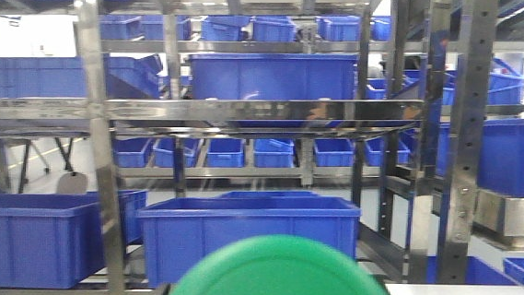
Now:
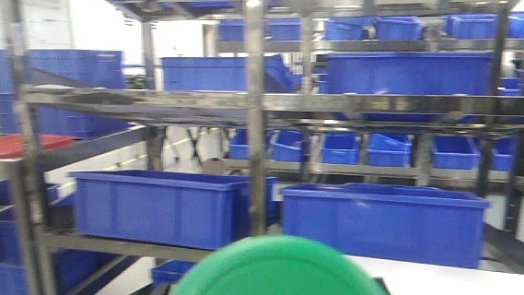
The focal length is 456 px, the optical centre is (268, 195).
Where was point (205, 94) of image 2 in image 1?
[33, 102]
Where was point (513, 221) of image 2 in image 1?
[386, 220]
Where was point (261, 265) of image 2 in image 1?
moved
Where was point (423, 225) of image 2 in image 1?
hidden
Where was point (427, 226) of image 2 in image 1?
hidden
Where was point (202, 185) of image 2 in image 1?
[39, 212]
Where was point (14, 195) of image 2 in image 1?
out of view
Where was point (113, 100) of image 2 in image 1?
out of view
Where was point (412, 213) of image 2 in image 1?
[285, 227]
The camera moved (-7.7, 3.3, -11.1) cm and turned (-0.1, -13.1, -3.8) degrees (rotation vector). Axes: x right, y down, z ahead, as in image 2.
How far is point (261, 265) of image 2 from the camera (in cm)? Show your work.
In image 1: it moved, so can't triangulate
Estimated depth ≈ 7.9 cm
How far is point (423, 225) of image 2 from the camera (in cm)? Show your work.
In image 1: hidden, so can't triangulate
Estimated depth ≈ 101.9 cm
